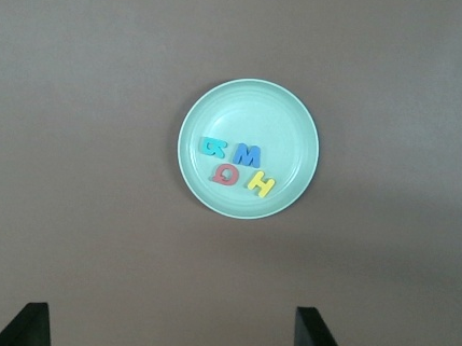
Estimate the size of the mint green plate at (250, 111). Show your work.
Actual span ≈ 19.9 cm
Edges: (178, 148), (318, 148)
Span in the image = 318 - 178 = 140 px
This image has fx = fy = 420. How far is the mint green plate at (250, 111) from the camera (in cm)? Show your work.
Depth = focal length * actual span / span in the image = 420 * 19.9 / 140 = 59.7 cm
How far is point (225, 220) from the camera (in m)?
0.633
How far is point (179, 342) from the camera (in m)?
0.660
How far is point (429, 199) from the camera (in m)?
0.624
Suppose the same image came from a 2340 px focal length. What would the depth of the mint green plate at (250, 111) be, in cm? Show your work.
Depth = focal length * actual span / span in the image = 2340 * 19.9 / 140 = 332.6 cm
